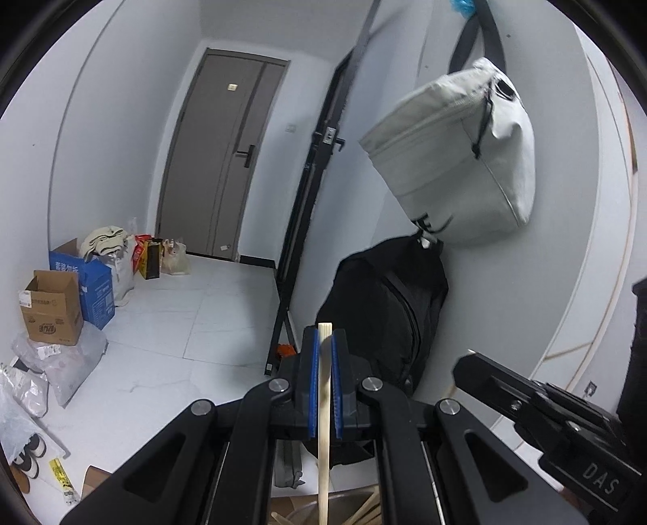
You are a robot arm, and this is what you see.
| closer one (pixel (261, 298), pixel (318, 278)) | Pixel (318, 278). |
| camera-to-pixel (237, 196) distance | 79.8 in. |
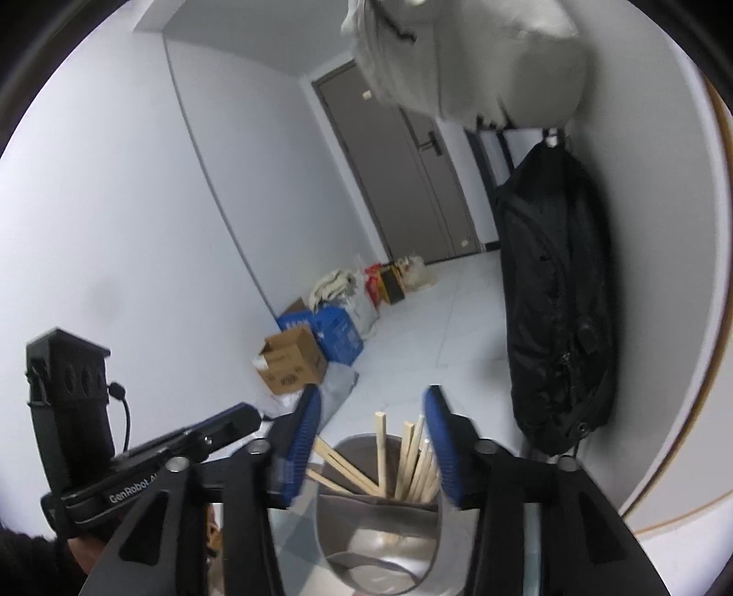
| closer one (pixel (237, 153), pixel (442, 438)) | Pixel (442, 438). |
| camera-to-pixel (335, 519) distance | 7.8 in. |
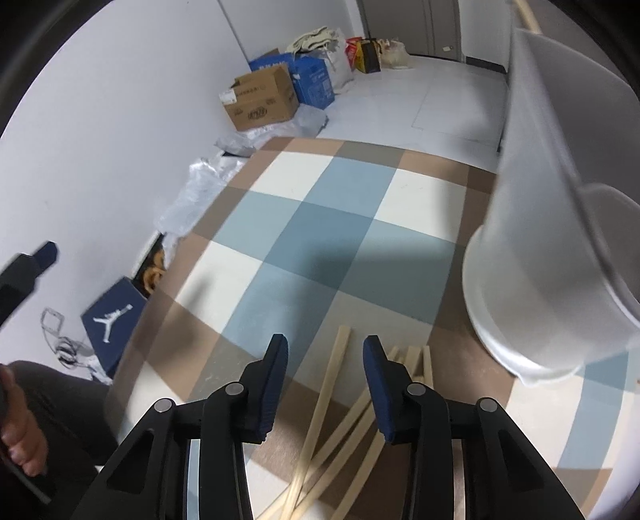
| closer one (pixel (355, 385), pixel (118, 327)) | Pixel (355, 385). |
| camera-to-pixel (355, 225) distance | 6.9 in. |
